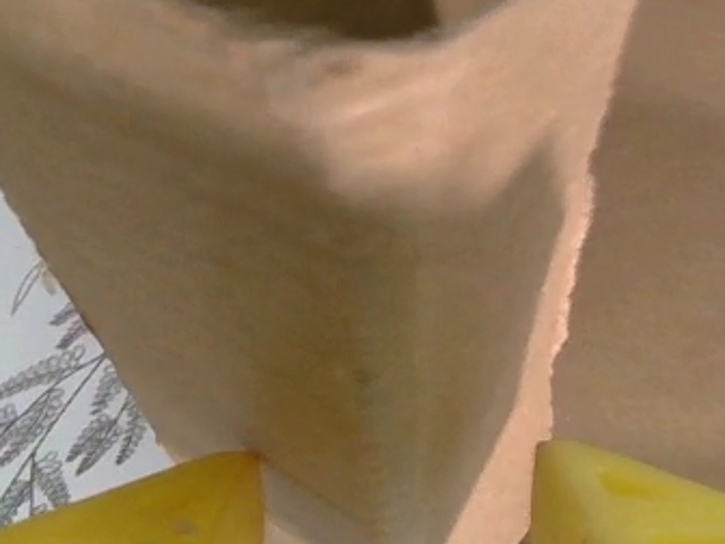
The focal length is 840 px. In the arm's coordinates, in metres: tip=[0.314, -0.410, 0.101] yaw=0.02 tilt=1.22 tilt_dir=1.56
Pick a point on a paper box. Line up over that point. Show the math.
Paper box: at (227, 74)
Where the gripper would land: (394, 512)
Gap right in the image ≈ -0.015 m
Gap up in the image ≈ -0.001 m
Image right, in the arm's axes = (cos(yaw), sin(yaw)) = (cos(0.02), sin(0.02)) = (1.000, 0.020)
Image up, in the arm's axes = (-sin(yaw), cos(yaw)) = (-0.020, 1.000)
Move = gap right × image right + gap up × image up = -0.015 × (1.000, 0.020) + (-0.001) × (-0.020, 1.000) = (-0.015, -0.001) m
Target = tip + move = (0.314, -0.410) + (-0.015, -0.001) = (0.299, -0.411) m
Distance to move = √((-0.015)² + (-0.001)²) = 0.015 m
Lined up to begin with (within 0.02 m)? 0.015 < 0.02, so yes
